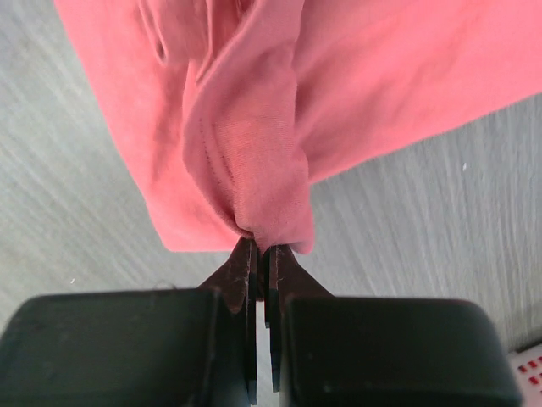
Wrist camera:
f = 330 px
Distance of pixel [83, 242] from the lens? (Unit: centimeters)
Approx. 20.0 cm
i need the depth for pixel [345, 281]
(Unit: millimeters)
Approx. 252 mm
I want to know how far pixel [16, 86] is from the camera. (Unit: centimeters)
Approx. 15.5 cm
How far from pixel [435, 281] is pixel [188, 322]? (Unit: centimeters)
Approx. 28.1 cm
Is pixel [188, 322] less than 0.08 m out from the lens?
Yes
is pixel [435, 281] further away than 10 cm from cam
Yes
